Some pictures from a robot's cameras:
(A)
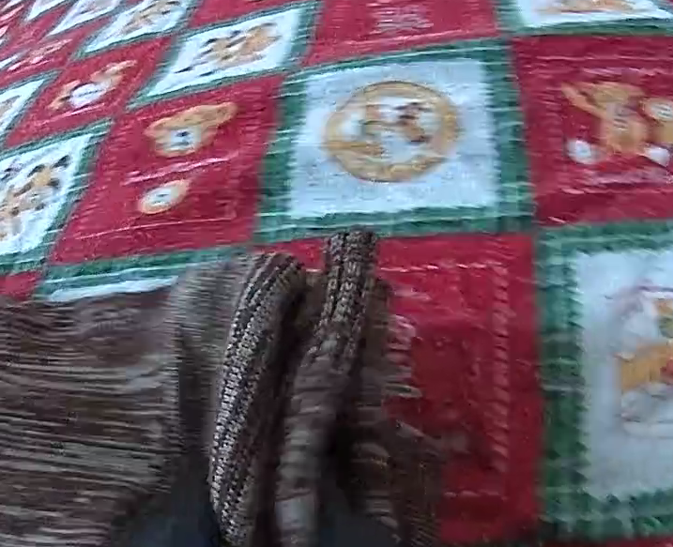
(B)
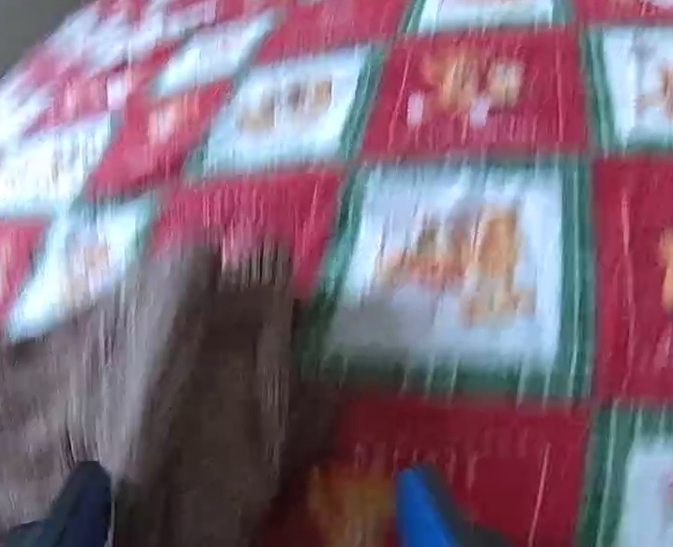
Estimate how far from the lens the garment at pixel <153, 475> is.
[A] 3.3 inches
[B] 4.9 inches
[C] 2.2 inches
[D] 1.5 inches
B
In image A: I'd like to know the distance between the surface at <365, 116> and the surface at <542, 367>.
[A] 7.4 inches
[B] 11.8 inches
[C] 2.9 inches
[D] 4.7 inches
D
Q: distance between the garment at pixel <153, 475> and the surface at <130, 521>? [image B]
0.5 inches
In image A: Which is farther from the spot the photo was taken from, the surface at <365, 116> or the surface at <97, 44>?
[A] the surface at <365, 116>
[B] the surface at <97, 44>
B
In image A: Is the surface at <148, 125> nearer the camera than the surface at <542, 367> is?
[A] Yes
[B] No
B
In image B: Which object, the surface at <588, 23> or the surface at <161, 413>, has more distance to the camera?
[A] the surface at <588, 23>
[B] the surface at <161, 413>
A
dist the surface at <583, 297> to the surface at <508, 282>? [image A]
0.8 inches
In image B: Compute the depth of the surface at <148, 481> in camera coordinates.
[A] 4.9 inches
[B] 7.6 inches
A
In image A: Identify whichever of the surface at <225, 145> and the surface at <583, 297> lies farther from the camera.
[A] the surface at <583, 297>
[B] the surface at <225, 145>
B
